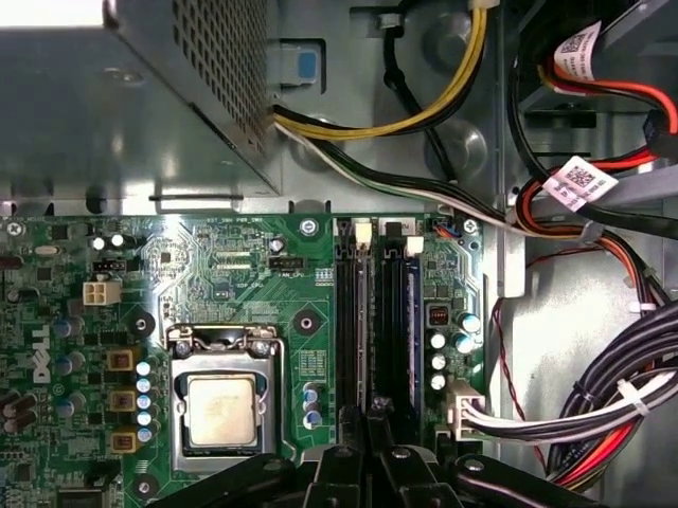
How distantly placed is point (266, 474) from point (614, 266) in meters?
0.20

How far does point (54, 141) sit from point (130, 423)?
0.14m

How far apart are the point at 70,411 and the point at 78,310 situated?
0.04 m

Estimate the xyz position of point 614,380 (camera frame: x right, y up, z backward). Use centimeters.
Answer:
(9.5, -4.1, -14.2)

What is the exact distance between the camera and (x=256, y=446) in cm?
18.7

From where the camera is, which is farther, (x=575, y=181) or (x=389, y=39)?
(x=389, y=39)

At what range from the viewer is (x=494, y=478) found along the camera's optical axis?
0.09 meters

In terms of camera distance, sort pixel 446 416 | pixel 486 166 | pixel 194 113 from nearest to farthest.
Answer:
pixel 194 113 → pixel 446 416 → pixel 486 166

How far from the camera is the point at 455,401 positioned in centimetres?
17.1

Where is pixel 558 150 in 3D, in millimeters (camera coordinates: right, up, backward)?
(104, 51, -195)

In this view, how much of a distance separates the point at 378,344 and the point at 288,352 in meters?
0.04

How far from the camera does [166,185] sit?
16.7 cm

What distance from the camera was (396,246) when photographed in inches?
7.08

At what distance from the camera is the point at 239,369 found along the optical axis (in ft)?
0.61

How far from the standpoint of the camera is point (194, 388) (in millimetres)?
185

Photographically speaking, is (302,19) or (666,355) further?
(302,19)

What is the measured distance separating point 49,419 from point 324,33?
0.22m

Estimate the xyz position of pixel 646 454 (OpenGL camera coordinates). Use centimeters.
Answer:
(15.8, -10.0, -21.2)

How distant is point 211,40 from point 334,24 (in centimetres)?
13.2

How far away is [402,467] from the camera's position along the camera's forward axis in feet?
0.33

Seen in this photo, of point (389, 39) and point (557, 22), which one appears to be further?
point (389, 39)

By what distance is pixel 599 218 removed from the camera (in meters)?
0.13

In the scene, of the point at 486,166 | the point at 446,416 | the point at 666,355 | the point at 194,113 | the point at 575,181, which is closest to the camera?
the point at 194,113
